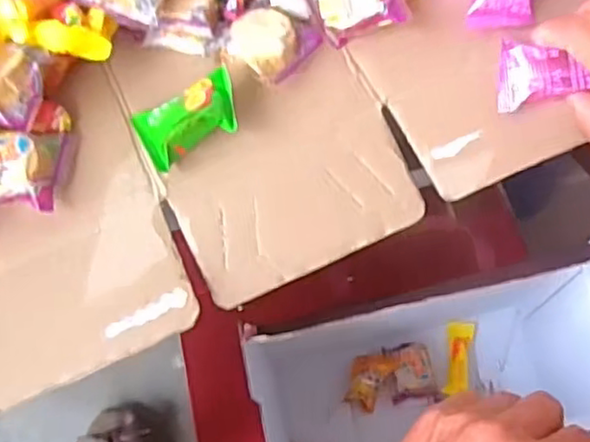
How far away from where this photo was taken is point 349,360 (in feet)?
2.19

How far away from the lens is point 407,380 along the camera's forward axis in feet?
2.11

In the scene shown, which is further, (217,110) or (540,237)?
(540,237)

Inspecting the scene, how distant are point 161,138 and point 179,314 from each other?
0.322 ft

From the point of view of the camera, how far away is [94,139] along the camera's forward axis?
400 millimetres

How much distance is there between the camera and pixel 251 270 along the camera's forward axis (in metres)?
0.39

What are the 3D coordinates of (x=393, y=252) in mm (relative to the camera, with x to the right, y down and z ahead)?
(106, 34, 705)

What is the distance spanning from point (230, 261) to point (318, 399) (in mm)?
320

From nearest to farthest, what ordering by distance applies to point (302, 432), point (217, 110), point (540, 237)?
point (217, 110) < point (302, 432) < point (540, 237)

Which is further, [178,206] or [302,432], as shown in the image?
[302,432]

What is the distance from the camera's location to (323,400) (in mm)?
659

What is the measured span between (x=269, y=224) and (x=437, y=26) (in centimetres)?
16.2

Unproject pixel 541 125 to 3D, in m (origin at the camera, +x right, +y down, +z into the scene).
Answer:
(0.146, -0.056, 0.388)

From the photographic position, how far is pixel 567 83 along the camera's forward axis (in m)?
0.39

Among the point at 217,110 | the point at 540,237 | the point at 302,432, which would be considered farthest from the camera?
the point at 540,237

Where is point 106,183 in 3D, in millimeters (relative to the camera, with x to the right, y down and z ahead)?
(-108, -22, 388)

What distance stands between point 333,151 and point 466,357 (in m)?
0.34

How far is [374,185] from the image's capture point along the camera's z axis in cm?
39.8

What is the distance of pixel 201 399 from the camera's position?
679 mm

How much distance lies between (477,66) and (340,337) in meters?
0.34

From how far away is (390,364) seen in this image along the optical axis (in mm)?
650

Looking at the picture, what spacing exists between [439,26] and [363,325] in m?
0.35

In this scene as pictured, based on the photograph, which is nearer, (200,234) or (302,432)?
(200,234)
